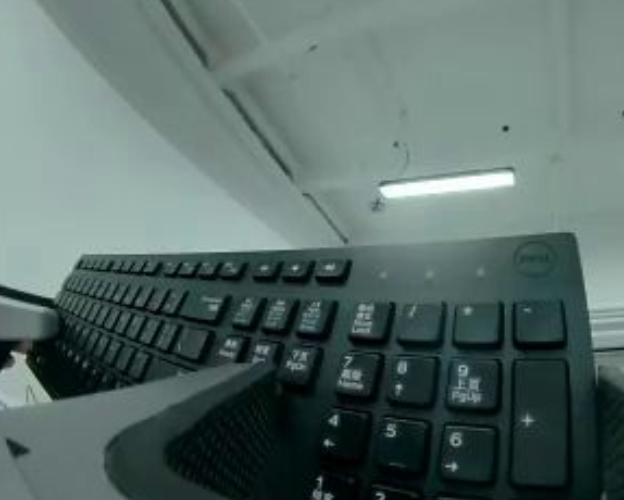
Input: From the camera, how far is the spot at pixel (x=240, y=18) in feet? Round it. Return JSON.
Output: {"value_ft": 8}
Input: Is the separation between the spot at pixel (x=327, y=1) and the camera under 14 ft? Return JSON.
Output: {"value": true}
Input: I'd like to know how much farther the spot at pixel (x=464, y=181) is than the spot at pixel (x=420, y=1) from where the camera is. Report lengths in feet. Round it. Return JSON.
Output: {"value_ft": 2}
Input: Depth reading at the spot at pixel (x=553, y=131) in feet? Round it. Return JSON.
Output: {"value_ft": 7}
